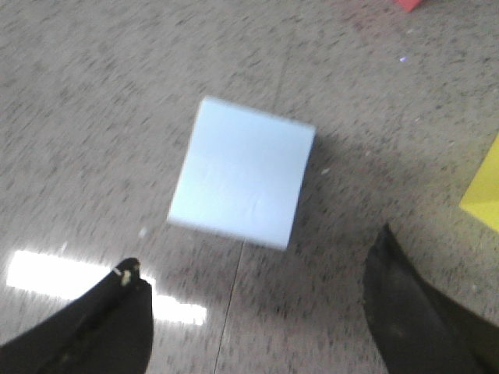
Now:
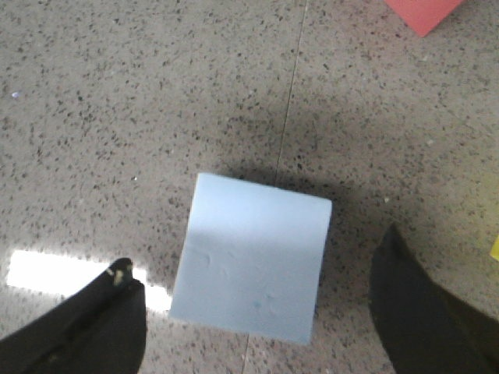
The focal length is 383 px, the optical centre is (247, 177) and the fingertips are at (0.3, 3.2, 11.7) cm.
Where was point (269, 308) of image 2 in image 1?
[254, 212]
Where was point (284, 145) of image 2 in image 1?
[279, 100]
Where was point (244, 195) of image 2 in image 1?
[240, 122]
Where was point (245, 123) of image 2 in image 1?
[246, 79]
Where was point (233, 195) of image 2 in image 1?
[230, 121]
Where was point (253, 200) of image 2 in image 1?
[247, 126]
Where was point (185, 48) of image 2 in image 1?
[199, 9]
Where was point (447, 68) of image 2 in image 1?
[429, 40]
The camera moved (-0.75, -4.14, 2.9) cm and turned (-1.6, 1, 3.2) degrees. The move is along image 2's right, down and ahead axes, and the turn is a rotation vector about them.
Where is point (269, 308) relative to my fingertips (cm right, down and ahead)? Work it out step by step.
Match in image 1: (254, 212)
Lens distortion: small
With the camera's turn undone = (254, 212) rotated by (1.6, -1, -3.2) degrees = (249, 201)
Shift in y = 201 − 308 = -107 px
Pixels from centre = 201 − 177 = 24 px
Depth = (focal length × move down − pixels from centre × move ahead) ÷ shift = (383 × (-4.14) − 24 × 2.9) ÷ (-107) = (-1585.62 − 69.6) ÷ (-107) = -1655.22 ÷ (-107) = 15.5 cm
Right of the camera = (x − centre x) × depth ÷ focal length = (269 − 247) × 15.5 ÷ 383 = 0.9 cm
Down from the camera = (y − centre y) × depth ÷ focal length = (308 − 177) × 15.5 ÷ 383 = 5.3 cm
From the fingertips = (right, down, depth) − fingertips = (0.9, 5.3, 15.5) − (0.3, 3.2, 11.7) = (0.6, 2.1, 3.8) cm
Between the fingers? no
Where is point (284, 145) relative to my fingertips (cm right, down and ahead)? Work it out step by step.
Match in image 1: (279, 100)
Lens distortion: small
With the camera's turn undone = (279, 100) rotated by (1.6, -1, -3.2) degrees = (268, 87)
Shift in y = 87 − 145 = -58 px
Pixels from centre = 87 − 177 = -90 px
Depth = (focal length × move down − pixels from centre × move ahead) ÷ shift = (383 × (-4.14) − (-90) × 2.9) ÷ (-58) = (-1585.62 − (-261)) ÷ (-58) = -1324.62 ÷ (-58) = 22.8 cm
Right of the camera = (x − centre x) × depth ÷ focal length = (284 − 247) × 22.8 ÷ 383 = 2.2 cm
Down from the camera = (y − centre y) × depth ÷ focal length = (145 − 177) × 22.8 ÷ 383 = -1.9 cm
From the fingertips = (right, down, depth) − fingertips = (2.2, -1.9, 22.8) − (0.3, 3.2, 11.7) = (1.9, -5.1, 11.1) cm
Between the fingers? no
